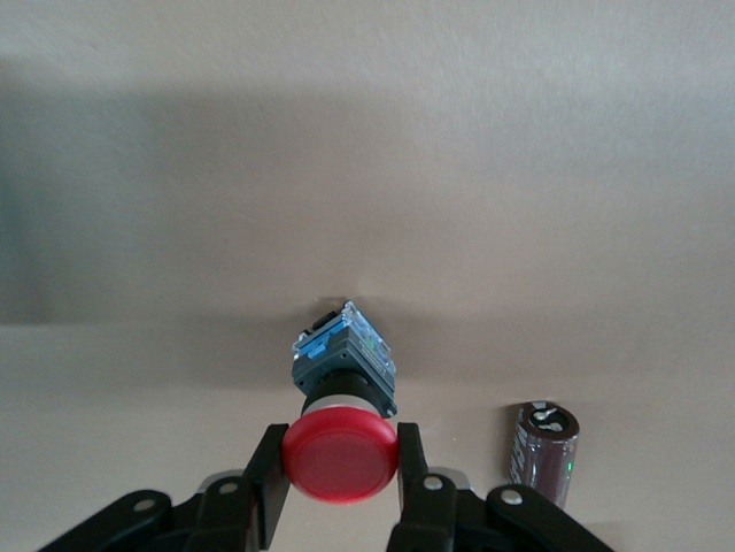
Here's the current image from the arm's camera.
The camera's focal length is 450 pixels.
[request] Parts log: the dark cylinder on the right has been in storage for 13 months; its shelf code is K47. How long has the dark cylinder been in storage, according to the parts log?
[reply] 13 months
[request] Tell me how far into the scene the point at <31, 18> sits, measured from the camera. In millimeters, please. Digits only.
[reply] 159
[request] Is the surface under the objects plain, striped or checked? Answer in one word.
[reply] Plain
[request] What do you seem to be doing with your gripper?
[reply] Grasping a push-button switch
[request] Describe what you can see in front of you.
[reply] A black two-fingered gripper is around a push-button switch with a round red cap and a grey and blue body. To the right stands a dark cylindrical component with two metal terminals on top. The surface behind them is plain and greyish beige, with soft shadows across it.
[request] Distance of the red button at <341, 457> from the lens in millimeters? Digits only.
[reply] 139
